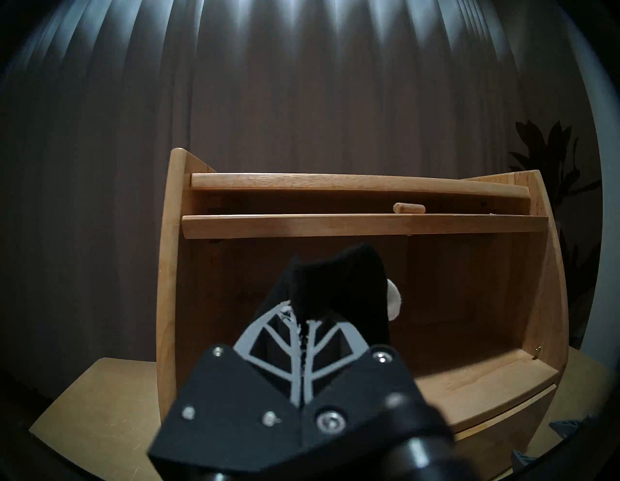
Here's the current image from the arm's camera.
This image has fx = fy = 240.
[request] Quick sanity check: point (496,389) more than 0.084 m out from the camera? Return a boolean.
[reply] True
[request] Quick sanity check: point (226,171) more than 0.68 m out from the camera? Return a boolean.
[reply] True
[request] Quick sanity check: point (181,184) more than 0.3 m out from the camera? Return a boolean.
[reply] False
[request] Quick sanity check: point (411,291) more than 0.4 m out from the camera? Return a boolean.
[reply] True
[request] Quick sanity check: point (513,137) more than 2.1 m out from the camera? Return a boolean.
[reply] False
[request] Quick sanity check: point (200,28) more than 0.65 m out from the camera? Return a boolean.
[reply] True
